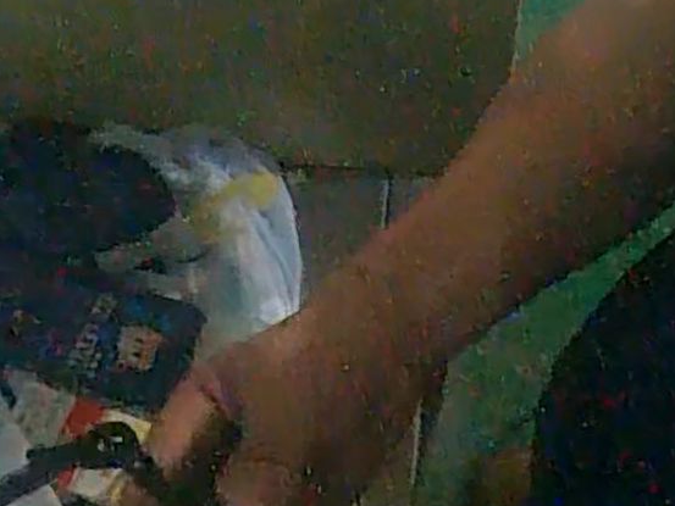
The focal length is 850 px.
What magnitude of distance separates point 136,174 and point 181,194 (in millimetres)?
38

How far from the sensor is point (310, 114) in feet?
2.164

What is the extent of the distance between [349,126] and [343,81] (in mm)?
51

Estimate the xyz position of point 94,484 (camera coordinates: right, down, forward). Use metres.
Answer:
(-0.159, 0.149, 0.575)

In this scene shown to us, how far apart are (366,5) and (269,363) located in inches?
10.33

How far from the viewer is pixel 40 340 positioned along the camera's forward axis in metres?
0.609

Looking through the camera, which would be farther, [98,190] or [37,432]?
[98,190]

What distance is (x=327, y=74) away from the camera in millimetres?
632

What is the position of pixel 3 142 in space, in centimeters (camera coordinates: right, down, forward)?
(-25.5, -8.5, 64.7)

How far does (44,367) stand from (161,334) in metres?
0.081

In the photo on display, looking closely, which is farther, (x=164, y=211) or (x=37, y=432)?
(x=164, y=211)

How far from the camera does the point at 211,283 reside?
0.638 m

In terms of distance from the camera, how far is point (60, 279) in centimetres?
62.5

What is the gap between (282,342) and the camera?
61.3 cm

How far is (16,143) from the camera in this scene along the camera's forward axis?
2.126 feet

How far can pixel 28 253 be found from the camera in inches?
24.60

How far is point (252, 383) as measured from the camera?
603 millimetres

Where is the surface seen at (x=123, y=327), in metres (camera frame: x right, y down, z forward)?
(-0.155, 0.052, 0.624)

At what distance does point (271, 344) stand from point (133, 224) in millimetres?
139

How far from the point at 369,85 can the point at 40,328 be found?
0.297 metres
